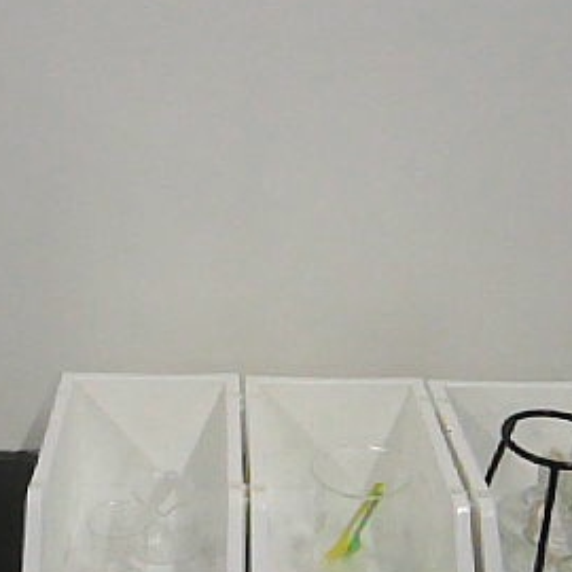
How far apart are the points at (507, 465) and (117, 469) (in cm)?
34.3
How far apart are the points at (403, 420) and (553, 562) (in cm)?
16.8
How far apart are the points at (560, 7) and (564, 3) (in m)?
0.004
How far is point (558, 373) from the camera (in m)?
0.96
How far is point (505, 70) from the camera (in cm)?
85.4
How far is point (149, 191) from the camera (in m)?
0.90
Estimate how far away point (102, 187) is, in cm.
89.4
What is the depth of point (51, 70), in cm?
85.3
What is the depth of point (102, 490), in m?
0.93
